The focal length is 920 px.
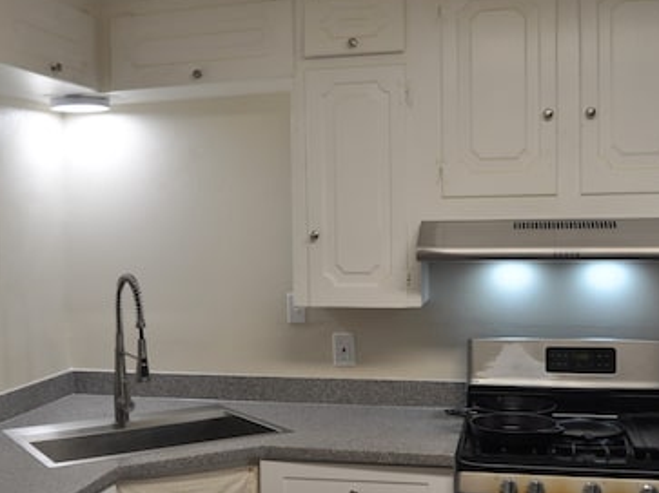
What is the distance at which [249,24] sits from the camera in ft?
9.92

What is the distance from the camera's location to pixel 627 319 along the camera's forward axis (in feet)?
10.2

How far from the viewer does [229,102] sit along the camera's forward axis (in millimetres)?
3337

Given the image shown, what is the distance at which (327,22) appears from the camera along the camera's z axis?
117 inches

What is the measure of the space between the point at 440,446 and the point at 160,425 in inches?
37.4

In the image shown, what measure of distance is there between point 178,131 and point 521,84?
1237 mm

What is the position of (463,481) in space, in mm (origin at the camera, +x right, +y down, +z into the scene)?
(375, 658, 2583)

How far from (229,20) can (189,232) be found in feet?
2.61

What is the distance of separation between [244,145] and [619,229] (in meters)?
1.31

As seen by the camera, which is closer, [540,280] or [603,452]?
[603,452]

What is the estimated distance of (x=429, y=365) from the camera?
324cm

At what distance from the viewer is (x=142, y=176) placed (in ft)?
11.2

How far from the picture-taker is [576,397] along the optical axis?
309 centimetres

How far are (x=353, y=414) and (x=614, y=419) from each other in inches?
32.9

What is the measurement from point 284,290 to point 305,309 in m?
0.11

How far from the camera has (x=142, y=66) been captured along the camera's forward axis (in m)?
3.10

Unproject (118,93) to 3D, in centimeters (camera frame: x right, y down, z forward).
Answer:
(-73, -53, 316)

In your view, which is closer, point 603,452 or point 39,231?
point 603,452

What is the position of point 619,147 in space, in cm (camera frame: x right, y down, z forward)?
(86, -29, 285)

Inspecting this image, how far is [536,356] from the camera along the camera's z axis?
3120 mm

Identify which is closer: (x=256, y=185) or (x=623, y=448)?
(x=623, y=448)
